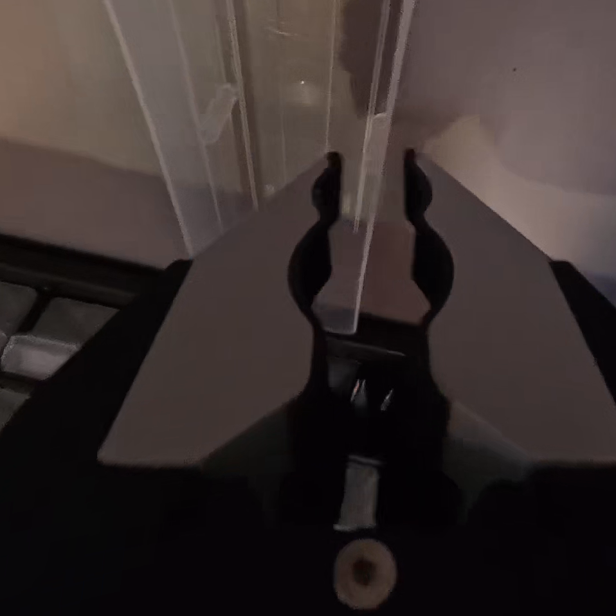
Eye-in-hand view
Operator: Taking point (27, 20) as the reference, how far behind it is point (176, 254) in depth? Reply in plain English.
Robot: 10.5 centimeters, approximately.
